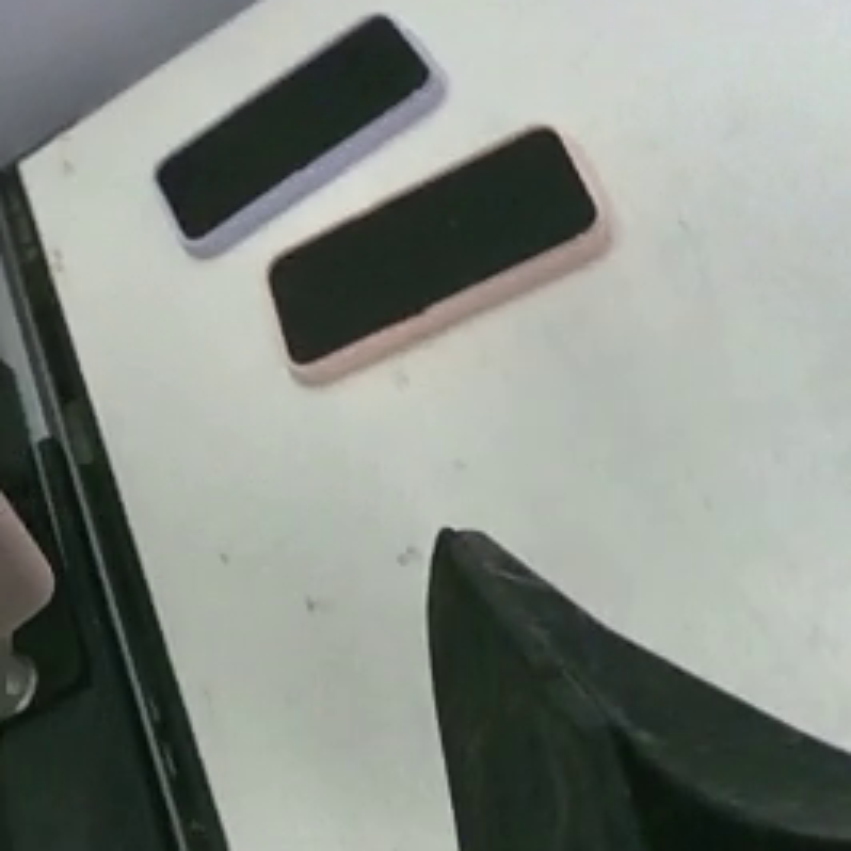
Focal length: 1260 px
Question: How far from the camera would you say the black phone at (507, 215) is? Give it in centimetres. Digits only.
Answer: 54.0

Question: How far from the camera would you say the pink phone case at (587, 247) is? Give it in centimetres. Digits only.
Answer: 51.9

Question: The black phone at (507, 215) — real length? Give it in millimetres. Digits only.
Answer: 146

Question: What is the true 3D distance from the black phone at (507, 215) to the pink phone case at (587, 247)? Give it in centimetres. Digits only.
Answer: 3.9

